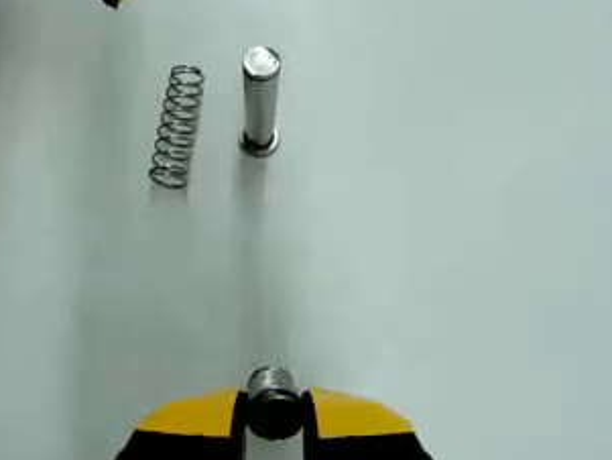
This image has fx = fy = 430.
From the camera, how far is the surface at (135, 49), in millimeters?
Approximately 180 mm

quick q: the surface at (98, 288) farther from cam than the surface at (602, 11)? True or false?
False

Can you tell how far the surface at (151, 68) is from the camera, in millimeters?
Approximately 179 mm

